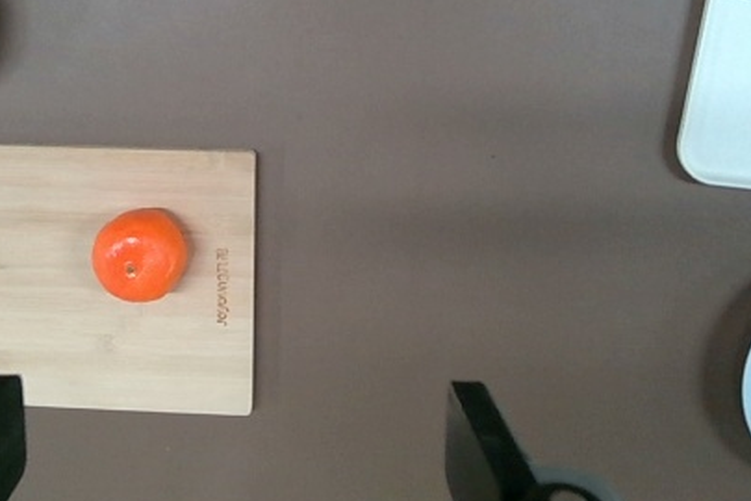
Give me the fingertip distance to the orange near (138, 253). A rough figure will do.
41 cm.
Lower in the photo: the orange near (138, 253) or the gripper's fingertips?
The gripper's fingertips.
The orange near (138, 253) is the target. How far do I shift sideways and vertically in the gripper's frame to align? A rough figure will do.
Left by 10 cm / down by 5 cm.
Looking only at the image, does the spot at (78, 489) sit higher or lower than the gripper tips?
Lower.
